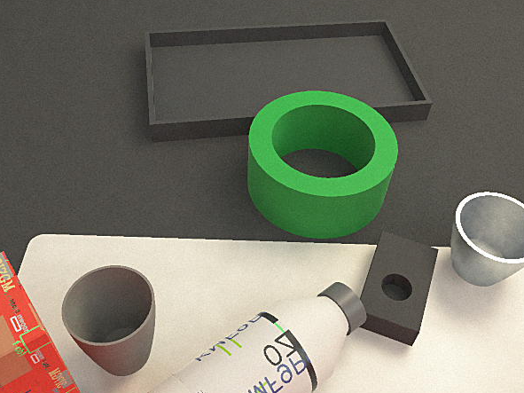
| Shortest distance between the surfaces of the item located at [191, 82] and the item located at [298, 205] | 6 millimetres |
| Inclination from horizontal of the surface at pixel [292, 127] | 90° |
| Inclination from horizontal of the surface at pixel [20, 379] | 90° |
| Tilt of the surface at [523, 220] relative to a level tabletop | 82° |
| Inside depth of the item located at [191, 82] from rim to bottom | 16 millimetres |
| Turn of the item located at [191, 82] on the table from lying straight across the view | 9° |
